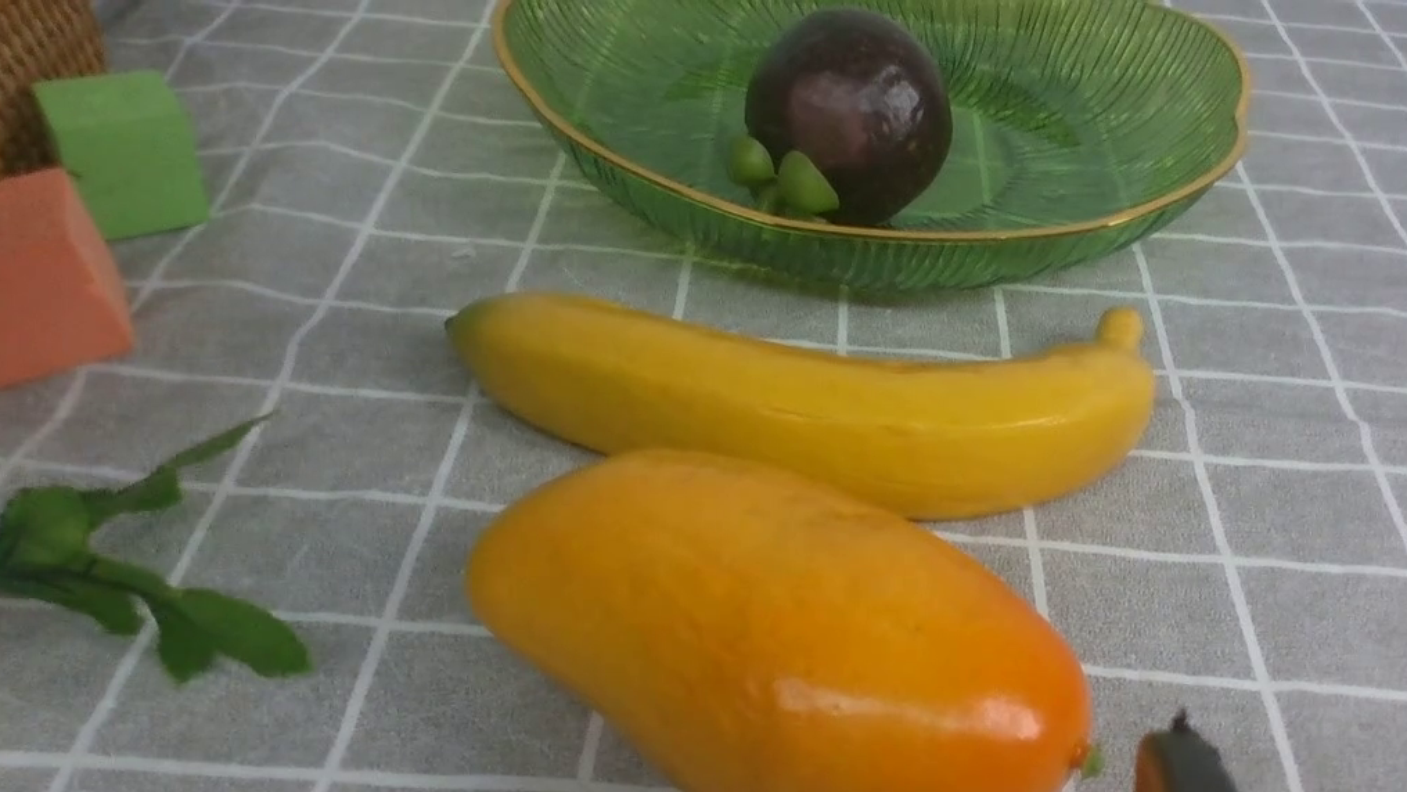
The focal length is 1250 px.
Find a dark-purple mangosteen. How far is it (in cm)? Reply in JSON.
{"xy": [838, 157], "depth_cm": 36.3}
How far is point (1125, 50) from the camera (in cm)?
45.1
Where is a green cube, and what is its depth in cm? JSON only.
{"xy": [118, 119], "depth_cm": 34.8}
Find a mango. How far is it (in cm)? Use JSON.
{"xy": [808, 655], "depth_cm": 19.9}
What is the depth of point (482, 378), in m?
0.311
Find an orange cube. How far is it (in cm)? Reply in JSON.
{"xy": [20, 279], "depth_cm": 29.9}
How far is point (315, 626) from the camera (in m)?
0.267
